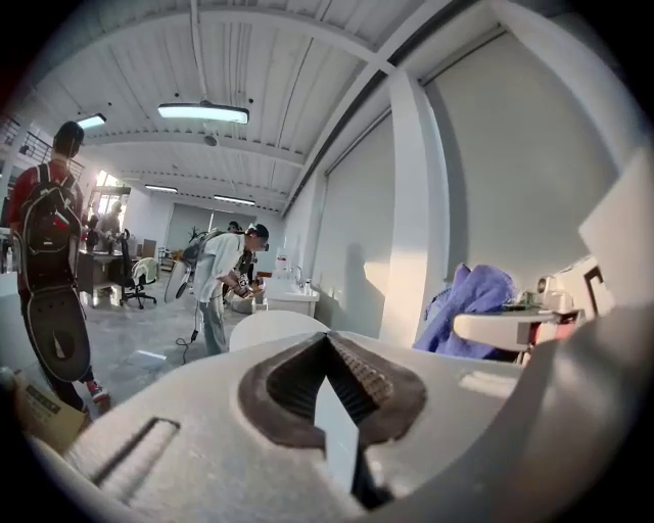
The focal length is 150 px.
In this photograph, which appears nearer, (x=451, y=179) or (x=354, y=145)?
(x=451, y=179)

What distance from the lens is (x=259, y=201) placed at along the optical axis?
3.647 meters

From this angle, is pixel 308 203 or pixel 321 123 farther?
pixel 308 203

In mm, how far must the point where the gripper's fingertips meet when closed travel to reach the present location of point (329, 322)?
1571

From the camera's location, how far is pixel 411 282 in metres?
0.616

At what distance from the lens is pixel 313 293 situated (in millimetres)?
1560

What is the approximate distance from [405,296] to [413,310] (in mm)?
71

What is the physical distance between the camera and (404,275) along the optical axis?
0.658m

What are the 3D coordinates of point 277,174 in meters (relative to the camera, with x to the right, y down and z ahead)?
(-1.042, -1.810, 2.896)

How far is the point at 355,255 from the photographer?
4.489 feet

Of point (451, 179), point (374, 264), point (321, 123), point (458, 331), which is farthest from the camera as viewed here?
point (321, 123)

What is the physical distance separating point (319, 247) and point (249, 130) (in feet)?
6.719

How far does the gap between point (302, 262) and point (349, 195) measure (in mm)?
1134

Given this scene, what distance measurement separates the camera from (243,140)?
189.7 cm

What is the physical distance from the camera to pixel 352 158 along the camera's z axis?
5.488 feet

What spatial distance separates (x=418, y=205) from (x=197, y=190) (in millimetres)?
4709

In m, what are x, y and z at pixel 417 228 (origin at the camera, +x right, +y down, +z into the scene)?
(0.397, -0.142, 0.616)

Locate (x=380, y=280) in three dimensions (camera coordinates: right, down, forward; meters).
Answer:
(0.374, 0.140, 1.044)

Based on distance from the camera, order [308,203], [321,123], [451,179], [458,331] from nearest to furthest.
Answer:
[458,331]
[451,179]
[321,123]
[308,203]

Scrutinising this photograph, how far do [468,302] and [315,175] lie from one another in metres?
2.638

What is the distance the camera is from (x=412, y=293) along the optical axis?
602mm

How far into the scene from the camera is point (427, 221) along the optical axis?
1.872 ft

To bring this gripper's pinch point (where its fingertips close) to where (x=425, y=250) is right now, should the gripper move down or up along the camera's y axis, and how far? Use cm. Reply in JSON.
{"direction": "up", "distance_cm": 9.3}

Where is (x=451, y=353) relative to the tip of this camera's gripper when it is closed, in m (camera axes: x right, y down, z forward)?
(0.125, 0.047, 0.014)

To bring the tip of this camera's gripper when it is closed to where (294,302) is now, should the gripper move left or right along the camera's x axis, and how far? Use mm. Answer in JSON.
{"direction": "left", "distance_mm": 317}

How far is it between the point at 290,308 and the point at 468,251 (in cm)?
139.7

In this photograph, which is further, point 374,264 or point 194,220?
point 194,220
